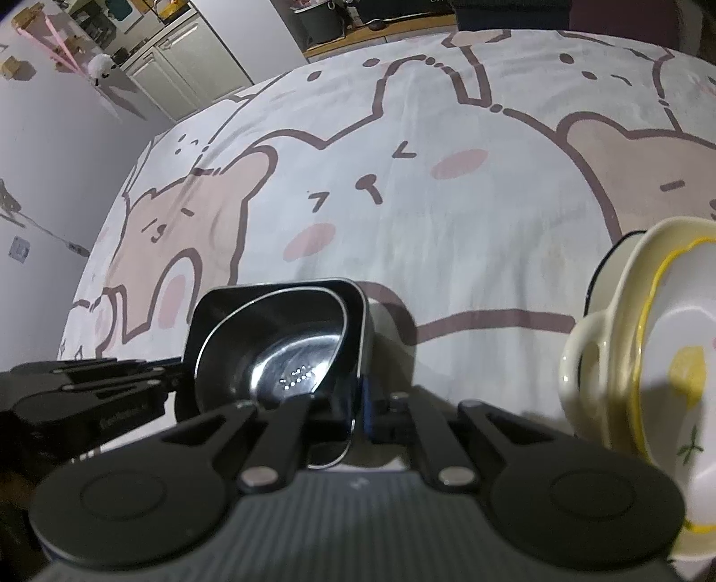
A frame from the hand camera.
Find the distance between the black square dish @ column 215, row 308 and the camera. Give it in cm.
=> 20.7
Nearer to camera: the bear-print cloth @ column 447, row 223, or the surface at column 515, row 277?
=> surface at column 515, row 277
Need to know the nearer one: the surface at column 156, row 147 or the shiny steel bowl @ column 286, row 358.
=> shiny steel bowl @ column 286, row 358
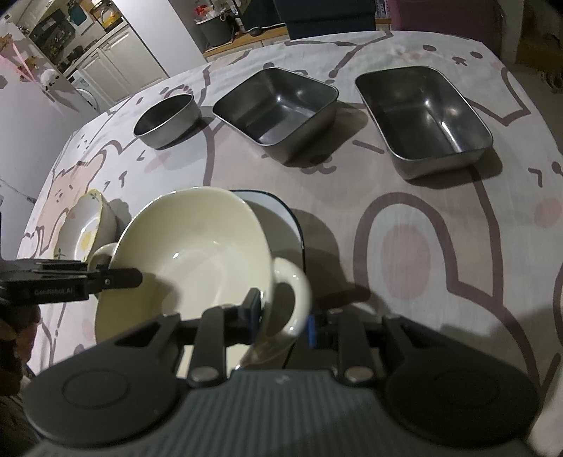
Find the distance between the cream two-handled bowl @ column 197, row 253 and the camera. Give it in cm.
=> 21.5
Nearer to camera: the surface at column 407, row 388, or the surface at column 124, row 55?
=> surface at column 407, row 388
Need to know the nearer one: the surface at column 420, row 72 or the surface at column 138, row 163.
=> surface at column 420, row 72
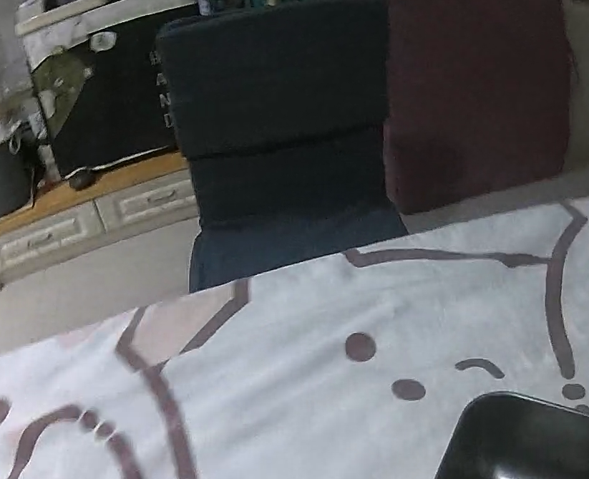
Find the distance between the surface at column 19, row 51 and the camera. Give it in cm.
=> 190.6
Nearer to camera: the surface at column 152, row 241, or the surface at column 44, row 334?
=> surface at column 44, row 334
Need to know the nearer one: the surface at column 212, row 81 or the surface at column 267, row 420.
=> surface at column 267, row 420
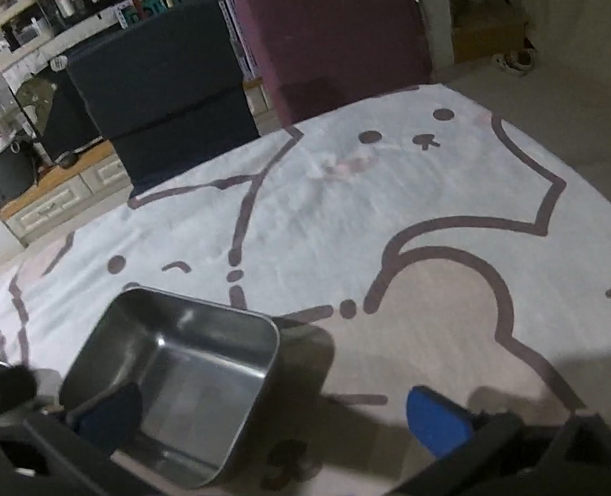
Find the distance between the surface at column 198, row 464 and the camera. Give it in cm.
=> 21.7
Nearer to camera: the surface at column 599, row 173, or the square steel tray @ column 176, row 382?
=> square steel tray @ column 176, row 382
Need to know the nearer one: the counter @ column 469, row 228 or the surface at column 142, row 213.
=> counter @ column 469, row 228
